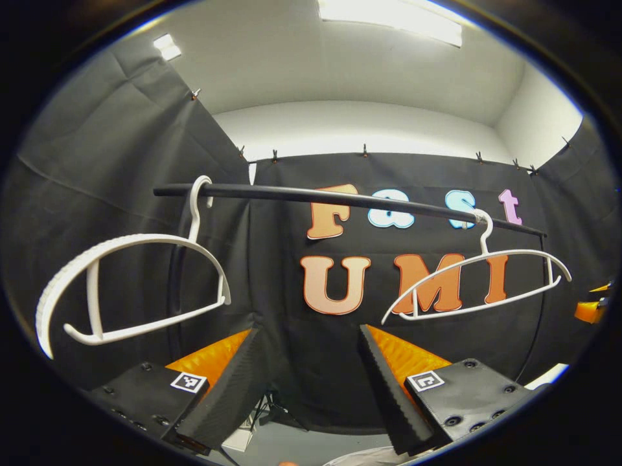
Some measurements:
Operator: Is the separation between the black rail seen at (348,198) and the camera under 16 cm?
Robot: No.
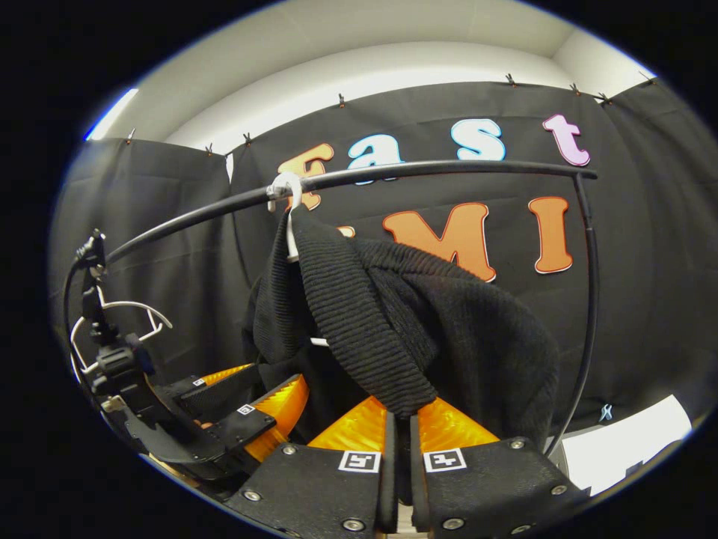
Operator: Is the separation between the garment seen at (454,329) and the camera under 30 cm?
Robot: Yes.
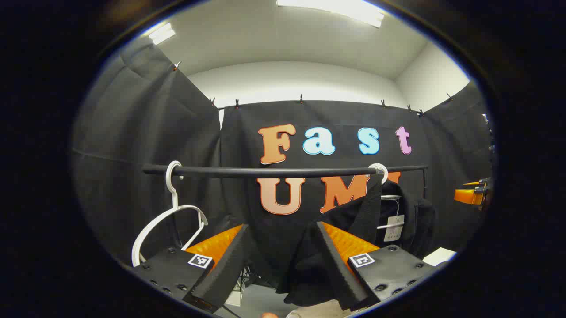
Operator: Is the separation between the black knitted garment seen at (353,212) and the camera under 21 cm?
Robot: No.
